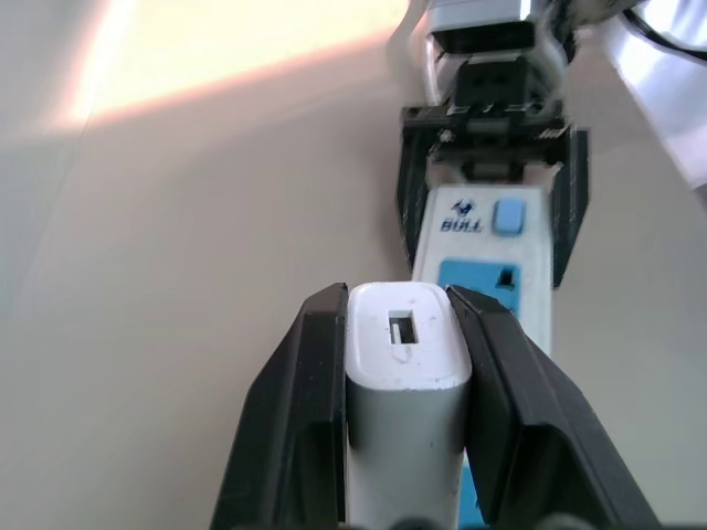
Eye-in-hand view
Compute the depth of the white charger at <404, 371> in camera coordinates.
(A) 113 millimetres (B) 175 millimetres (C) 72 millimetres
(C)
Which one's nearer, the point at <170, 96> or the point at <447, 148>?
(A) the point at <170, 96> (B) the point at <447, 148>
(B)
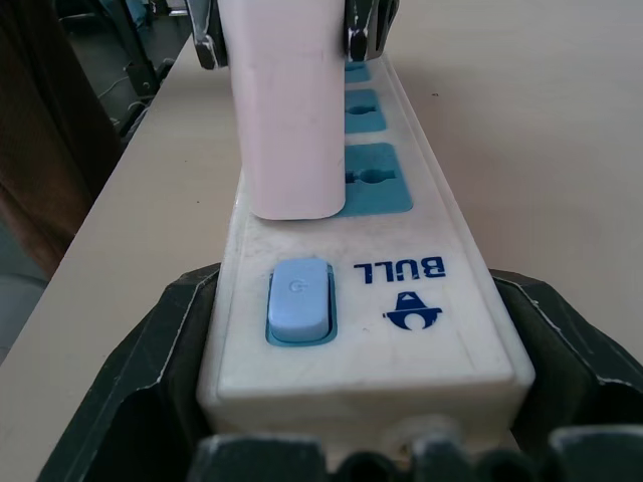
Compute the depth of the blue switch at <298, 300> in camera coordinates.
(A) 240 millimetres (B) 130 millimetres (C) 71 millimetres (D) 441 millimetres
(C)
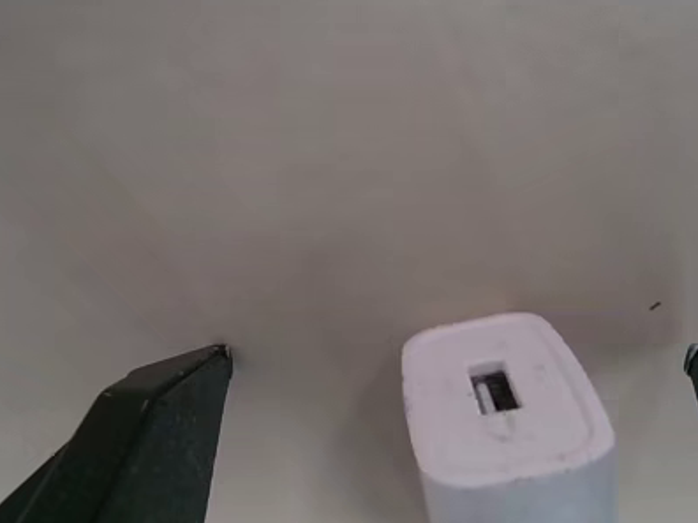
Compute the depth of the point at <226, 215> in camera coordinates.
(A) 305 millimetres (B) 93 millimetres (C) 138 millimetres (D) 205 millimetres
(B)
